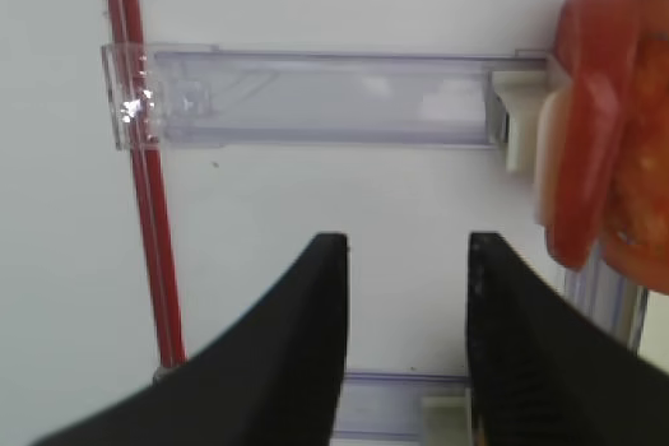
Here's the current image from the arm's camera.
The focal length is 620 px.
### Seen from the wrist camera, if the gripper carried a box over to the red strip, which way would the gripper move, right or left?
Left.

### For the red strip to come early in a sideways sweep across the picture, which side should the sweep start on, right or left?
Left.

